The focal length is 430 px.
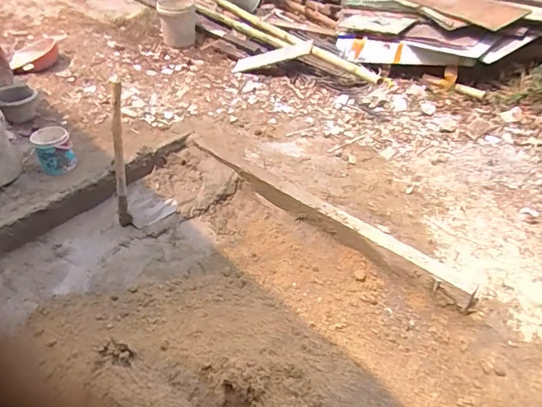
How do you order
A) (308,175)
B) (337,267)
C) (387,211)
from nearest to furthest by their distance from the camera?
(337,267) < (387,211) < (308,175)

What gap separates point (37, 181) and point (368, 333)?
1.80 metres

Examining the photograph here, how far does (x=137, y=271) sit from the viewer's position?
173.4 centimetres

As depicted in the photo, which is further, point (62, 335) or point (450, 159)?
point (450, 159)

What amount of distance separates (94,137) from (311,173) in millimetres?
1313

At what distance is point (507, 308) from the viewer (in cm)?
154.4

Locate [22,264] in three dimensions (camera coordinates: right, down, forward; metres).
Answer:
(-1.010, 0.249, 1.742)

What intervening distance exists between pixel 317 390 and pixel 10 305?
1.29m

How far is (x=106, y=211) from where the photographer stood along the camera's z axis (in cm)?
201.1

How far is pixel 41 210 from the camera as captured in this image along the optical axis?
1.81m

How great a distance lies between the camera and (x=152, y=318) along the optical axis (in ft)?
4.62

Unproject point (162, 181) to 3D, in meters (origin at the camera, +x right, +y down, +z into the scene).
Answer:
(-0.530, -0.108, 2.092)

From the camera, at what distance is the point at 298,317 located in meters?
1.29

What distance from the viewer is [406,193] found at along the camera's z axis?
207.1 cm

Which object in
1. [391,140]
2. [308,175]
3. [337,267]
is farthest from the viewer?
[391,140]

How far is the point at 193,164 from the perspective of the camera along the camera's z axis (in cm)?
213.4

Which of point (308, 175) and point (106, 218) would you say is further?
point (308, 175)

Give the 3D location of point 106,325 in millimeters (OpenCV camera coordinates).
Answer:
(-562, 416, 1459)

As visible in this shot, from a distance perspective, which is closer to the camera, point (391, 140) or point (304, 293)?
point (304, 293)

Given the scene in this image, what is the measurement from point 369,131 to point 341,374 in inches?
67.31

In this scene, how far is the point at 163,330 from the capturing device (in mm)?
1297

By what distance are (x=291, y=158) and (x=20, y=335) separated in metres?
1.44

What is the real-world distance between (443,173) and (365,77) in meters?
0.81
